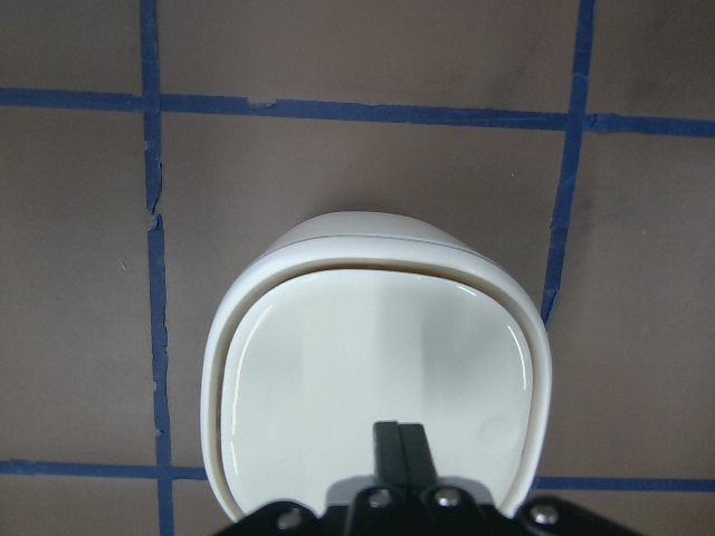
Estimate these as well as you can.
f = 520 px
Query: Camera-to-spot at pixel (101,261) range?
Result: around 0.310m
Query: Length of the straight line joining the spot at pixel (409,497) and the spot at pixel (387,290)?
Result: around 0.070m
Query: How far does the spot at pixel (439,299) lie from the point of view of this shot?
Result: around 0.174m
Query: Estimate the distance between the camera and the spot at pixel (154,314).
Result: around 0.319m
Query: Check: the spot at pixel (375,46) nearer than 0.1m to camera? True or false?
Result: false
Query: In this picture, how far from the camera is the spot at pixel (409,497)?
Result: around 0.119m
